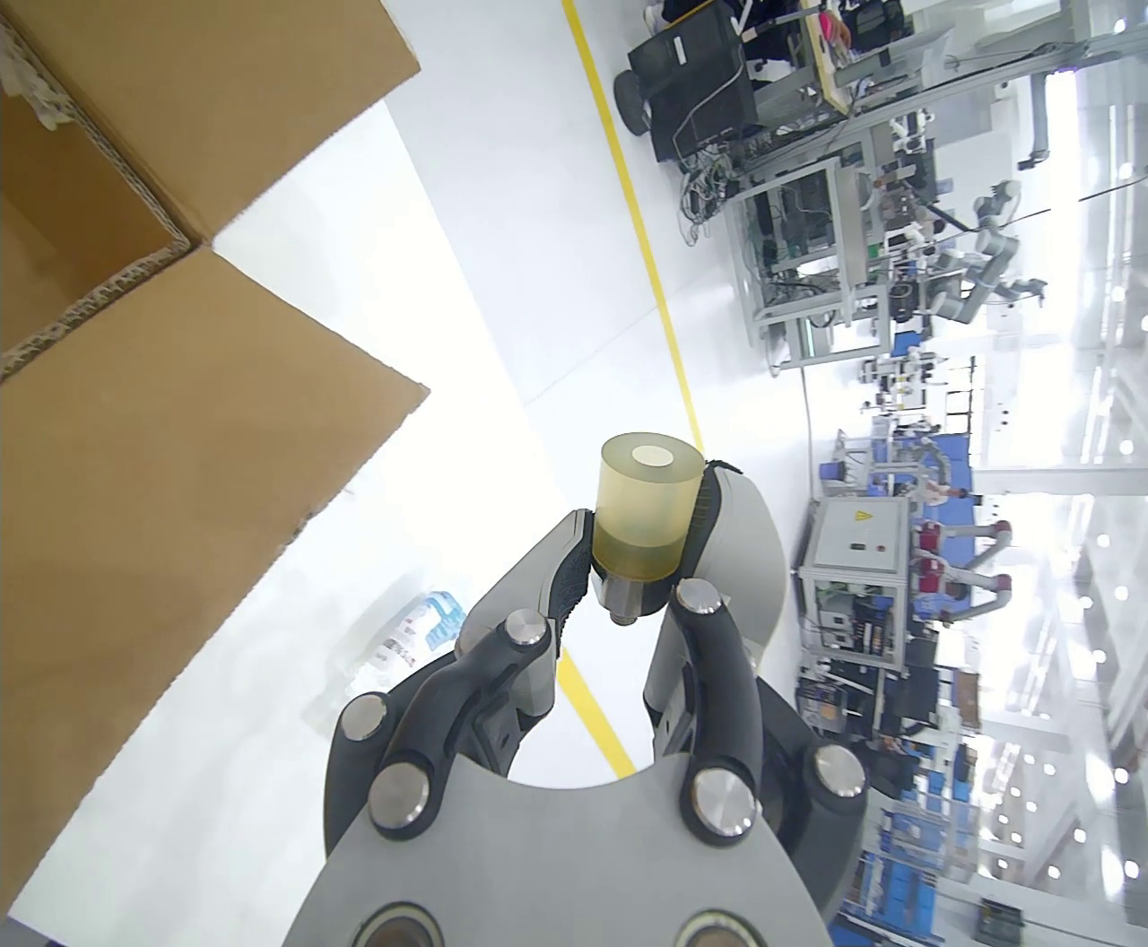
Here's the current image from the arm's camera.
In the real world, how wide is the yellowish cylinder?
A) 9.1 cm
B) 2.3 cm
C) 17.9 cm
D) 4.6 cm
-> B
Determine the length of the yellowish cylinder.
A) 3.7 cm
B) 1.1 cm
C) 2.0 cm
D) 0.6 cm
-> A
